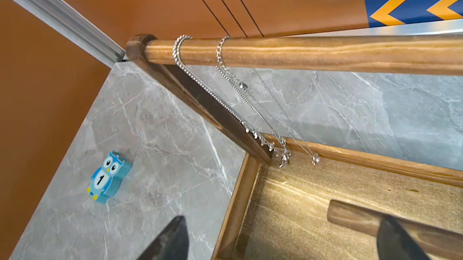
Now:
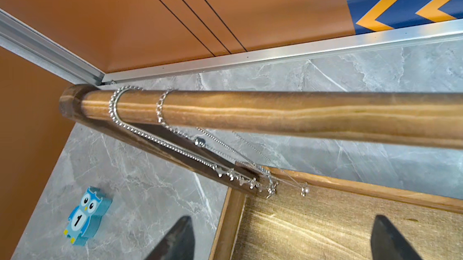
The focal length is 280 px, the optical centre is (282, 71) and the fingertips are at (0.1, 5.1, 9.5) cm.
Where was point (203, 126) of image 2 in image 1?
[255, 65]
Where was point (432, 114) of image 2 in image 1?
[444, 46]
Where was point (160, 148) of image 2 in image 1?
[198, 101]
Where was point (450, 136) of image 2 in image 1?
[456, 62]
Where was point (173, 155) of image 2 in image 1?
[208, 109]
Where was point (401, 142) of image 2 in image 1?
[419, 70]
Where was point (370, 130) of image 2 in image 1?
[396, 60]
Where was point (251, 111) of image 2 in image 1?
[299, 49]
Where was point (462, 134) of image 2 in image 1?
out of view
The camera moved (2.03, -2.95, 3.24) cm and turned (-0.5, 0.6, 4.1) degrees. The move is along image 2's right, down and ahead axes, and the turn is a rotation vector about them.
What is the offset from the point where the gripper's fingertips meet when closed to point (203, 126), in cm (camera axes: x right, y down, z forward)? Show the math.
In image 1: (255, 65)
Lens distortion: small
Without the rotation = (255, 65) rotated by (0.5, -0.6, -4.1) degrees = (252, 65)
Disparity in y = 65 - 126 = -61 px
Pixels from centre = 65 - 71 = -6 px
Depth = (focal length · move down - pixels from centre · move ahead) / disparity = (280 · (-2.95) - (-6) · 3.24) / (-61) = (-826 - (-19.44)) / (-61) = -806.56 / (-61) = 13.2 cm
Right of the camera = (x - centre x) · depth / focal length = (203 - 282) · 13.2 / 280 = -3.7 cm
Down from the camera = (y - centre y) · depth / focal length = (126 - 71) · 13.2 / 280 = 2.6 cm
From the fingertips = (right, down, depth) - fingertips = (-3.7, 2.6, 13.2) - (0.1, 5.1, 9.5) = (-3.8, -2.5, 3.7) cm
Is that point where the fingertips would close? no
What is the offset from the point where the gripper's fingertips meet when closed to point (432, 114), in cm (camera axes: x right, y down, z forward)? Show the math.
In image 1: (444, 46)
Lens distortion: small
Without the rotation = (444, 46) rotated by (0.5, -0.6, -4.1) degrees = (438, 32)
Disparity in y = 32 - 114 = -82 px
Pixels from centre = 32 - 71 = -39 px
Depth = (focal length · move down - pixels from centre · move ahead) / disparity = (280 · (-2.95) - (-39) · 3.24) / (-82) = (-826 - (-126.36)) / (-82) = -699.64 / (-82) = 8.5 cm
Right of the camera = (x - centre x) · depth / focal length = (432 - 282) · 8.5 / 280 = 4.6 cm
Down from the camera = (y - centre y) · depth / focal length = (114 - 71) · 8.5 / 280 = 1.3 cm
From the fingertips = (right, down, depth) - fingertips = (4.6, 1.3, 8.5) - (0.1, 5.1, 9.5) = (4.5, -3.8, -1.0) cm
Is that point where the fingertips would close? no
